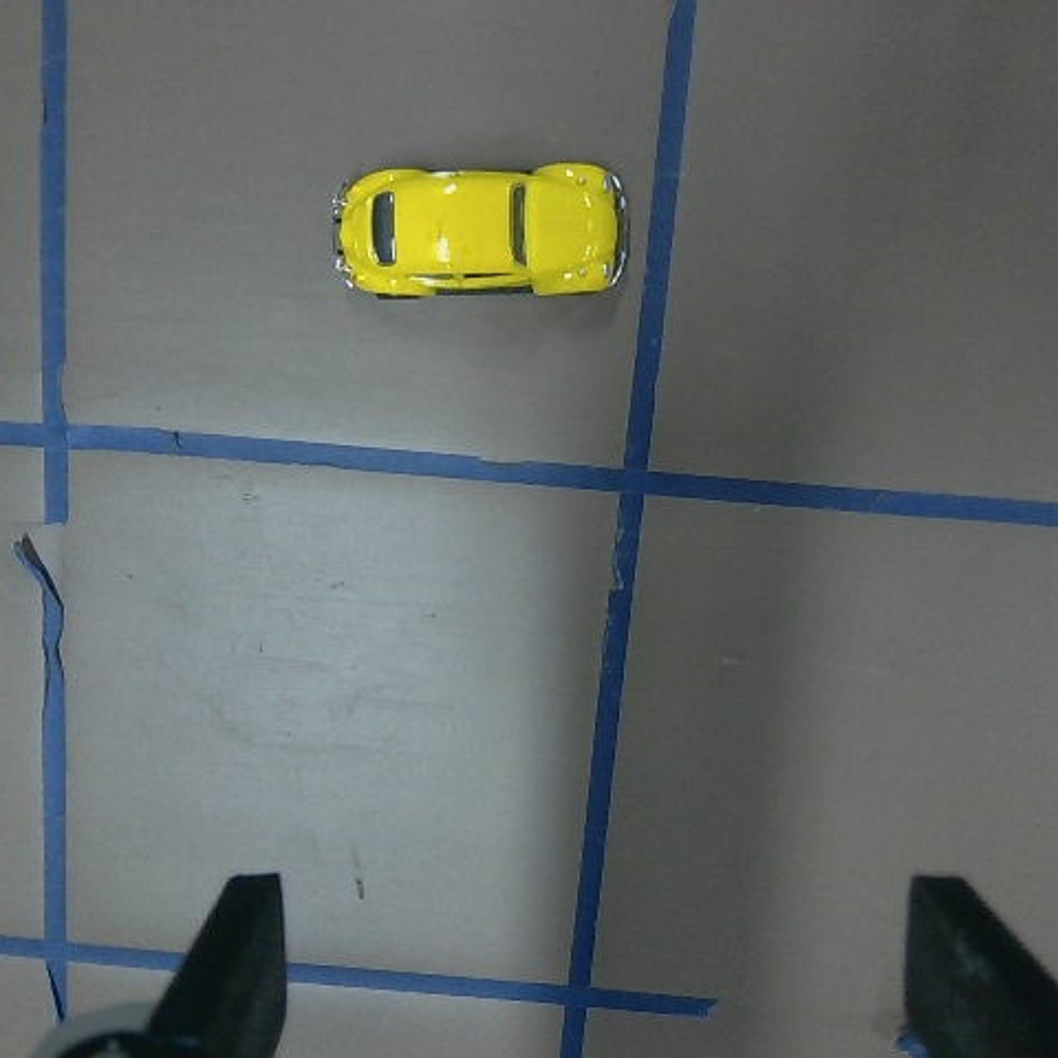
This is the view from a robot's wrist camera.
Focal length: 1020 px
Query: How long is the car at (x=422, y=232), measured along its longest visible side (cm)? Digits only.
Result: 11.2
